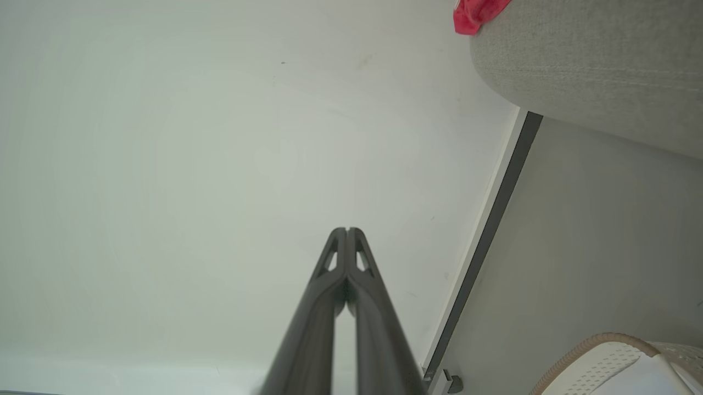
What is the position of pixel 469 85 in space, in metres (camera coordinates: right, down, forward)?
(0.254, -0.287, 0.568)

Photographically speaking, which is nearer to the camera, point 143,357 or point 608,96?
point 608,96

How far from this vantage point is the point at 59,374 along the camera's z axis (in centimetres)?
87.1

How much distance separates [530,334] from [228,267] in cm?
79.9

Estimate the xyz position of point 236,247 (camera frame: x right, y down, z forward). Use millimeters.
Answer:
(-314, 77, 732)

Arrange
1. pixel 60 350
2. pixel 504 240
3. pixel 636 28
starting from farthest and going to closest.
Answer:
pixel 60 350, pixel 504 240, pixel 636 28

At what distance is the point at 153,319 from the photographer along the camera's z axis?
32.90 inches

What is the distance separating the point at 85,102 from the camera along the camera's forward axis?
0.525m

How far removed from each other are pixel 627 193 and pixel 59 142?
3.664ft

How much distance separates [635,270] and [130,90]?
977 millimetres

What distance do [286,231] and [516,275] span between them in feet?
1.991

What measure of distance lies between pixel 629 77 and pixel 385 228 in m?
0.594

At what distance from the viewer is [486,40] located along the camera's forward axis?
0.288m

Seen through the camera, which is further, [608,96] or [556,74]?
[556,74]

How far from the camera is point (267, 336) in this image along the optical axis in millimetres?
922

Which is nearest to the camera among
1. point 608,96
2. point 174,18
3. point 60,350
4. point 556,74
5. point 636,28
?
point 636,28

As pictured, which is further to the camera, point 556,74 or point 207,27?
point 207,27

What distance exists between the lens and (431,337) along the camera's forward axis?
975 millimetres

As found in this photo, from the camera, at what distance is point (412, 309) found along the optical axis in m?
0.897

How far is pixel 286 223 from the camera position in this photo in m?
0.706

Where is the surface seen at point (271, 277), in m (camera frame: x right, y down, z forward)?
(-0.237, 0.174, 0.794)

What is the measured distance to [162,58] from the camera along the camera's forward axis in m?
0.504

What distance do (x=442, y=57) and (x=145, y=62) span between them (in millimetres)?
587
